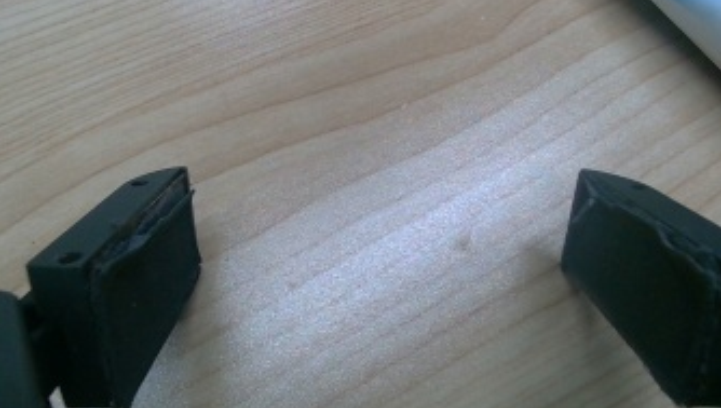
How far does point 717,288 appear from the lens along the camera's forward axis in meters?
0.062

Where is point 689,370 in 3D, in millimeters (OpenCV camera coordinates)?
(46, 23, 66)

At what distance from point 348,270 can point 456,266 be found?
0.024 m

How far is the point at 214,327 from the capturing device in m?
0.097

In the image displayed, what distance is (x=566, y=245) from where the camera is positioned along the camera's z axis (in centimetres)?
10.1

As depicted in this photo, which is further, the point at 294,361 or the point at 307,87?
the point at 307,87

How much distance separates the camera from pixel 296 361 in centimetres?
9.5

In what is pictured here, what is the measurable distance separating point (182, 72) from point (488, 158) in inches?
3.25

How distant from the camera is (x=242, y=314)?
0.098m

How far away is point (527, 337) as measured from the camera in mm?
98

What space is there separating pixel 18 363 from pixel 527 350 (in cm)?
8.7

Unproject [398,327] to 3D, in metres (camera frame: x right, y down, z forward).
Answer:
(0.008, 0.026, 0.098)

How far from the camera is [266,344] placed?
9.6 centimetres

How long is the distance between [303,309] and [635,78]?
0.107 metres

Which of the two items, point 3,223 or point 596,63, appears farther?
point 596,63

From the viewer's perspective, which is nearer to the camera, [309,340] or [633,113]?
[309,340]

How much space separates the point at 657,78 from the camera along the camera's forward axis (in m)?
0.128

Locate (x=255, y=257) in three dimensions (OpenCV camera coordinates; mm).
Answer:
(-23, 12, 103)

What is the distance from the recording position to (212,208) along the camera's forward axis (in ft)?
0.353

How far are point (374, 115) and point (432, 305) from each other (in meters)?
0.050
